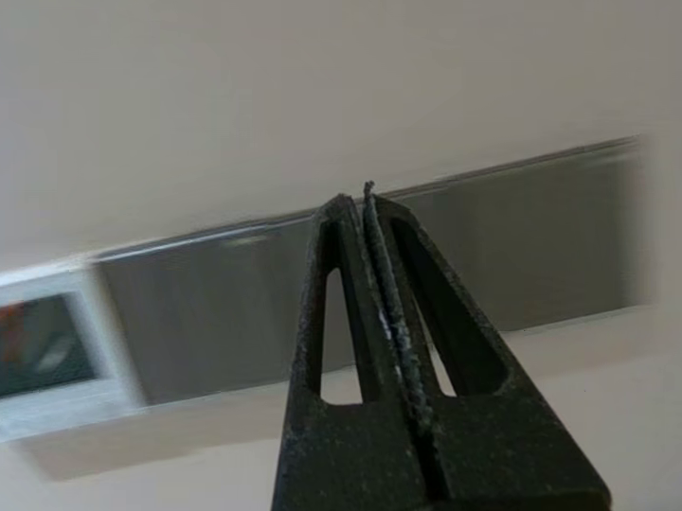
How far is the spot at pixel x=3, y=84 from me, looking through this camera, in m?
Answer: 0.235
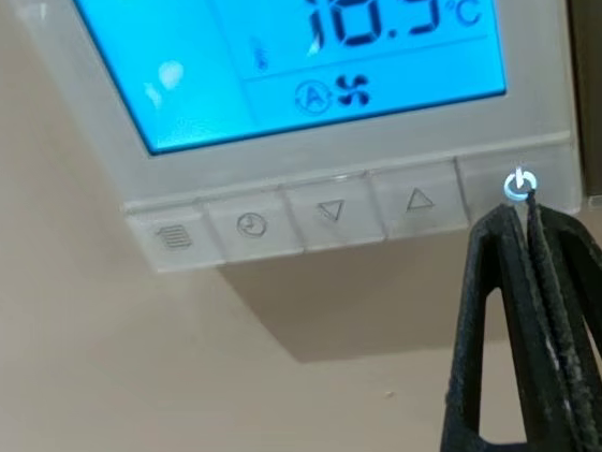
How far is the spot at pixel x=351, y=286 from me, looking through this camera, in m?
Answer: 0.155
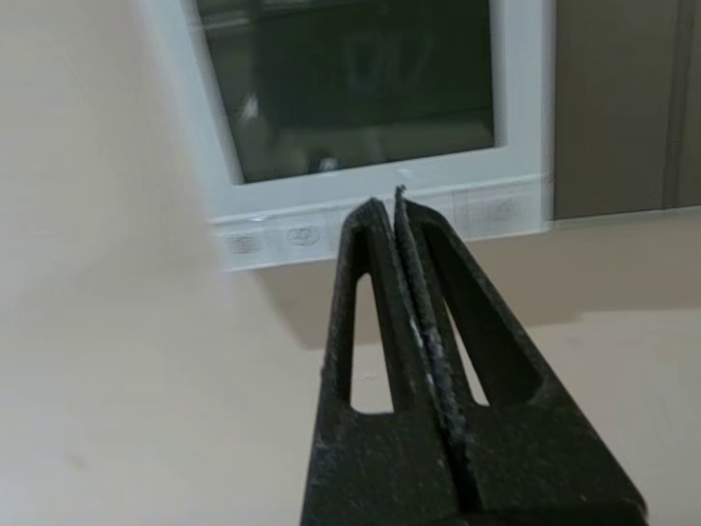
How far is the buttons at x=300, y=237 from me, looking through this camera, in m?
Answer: 0.155
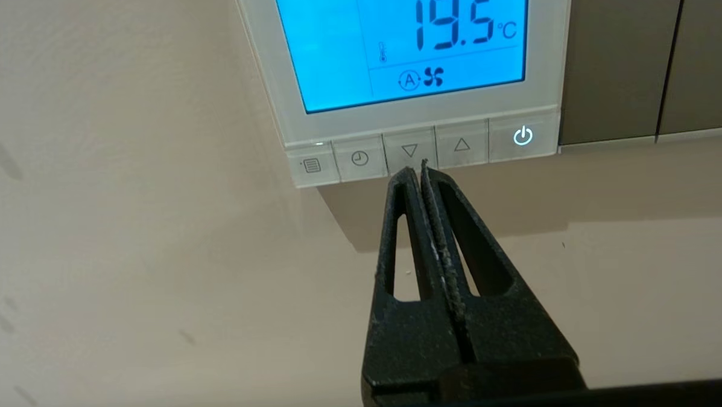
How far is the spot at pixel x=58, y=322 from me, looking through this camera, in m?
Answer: 0.196
